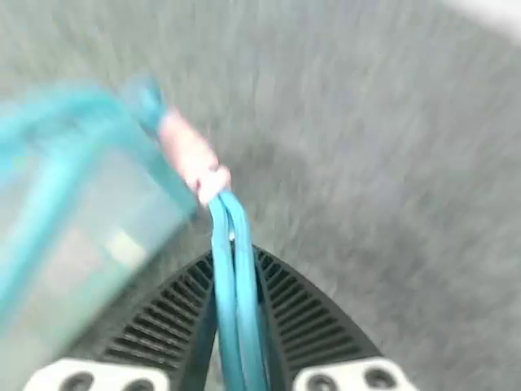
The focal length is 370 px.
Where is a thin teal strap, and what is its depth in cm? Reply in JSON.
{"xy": [228, 220], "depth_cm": 12.7}
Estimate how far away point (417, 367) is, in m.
0.214
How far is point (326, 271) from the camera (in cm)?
22.4
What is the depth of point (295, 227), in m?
0.229
